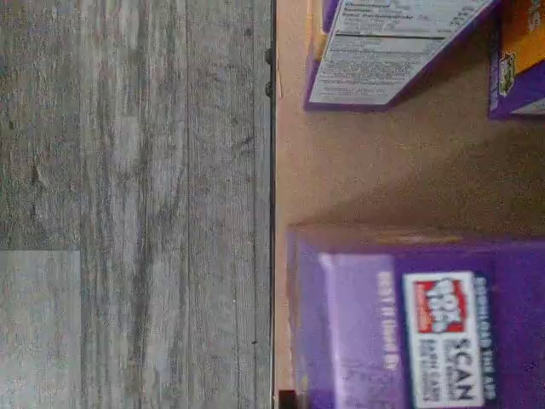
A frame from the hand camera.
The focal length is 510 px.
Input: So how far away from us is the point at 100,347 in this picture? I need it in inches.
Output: Looks like 14.5 inches.
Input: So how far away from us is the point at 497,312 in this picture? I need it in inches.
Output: Looks like 3.7 inches.
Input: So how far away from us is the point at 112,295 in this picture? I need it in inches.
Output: Looks like 14.5 inches.
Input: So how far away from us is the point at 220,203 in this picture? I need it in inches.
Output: Looks like 14.5 inches.
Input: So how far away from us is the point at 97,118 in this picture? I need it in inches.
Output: Looks like 14.4 inches.
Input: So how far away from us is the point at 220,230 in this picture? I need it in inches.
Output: Looks like 14.5 inches.
